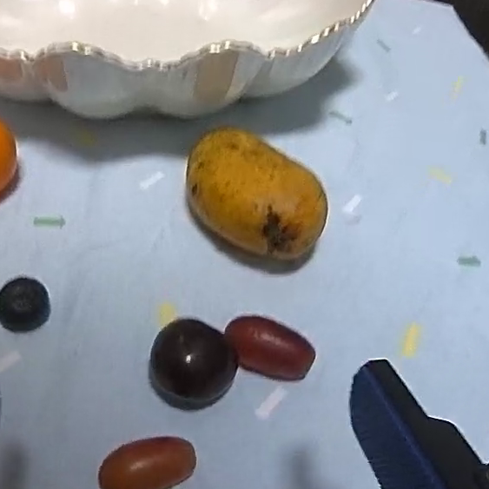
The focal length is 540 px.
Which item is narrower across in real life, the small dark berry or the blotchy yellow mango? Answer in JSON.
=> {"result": "small dark berry"}
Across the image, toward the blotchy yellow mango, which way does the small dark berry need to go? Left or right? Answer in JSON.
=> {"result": "right"}
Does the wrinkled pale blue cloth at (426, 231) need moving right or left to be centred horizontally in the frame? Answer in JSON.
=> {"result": "left"}
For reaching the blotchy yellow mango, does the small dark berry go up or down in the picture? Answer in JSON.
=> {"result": "up"}
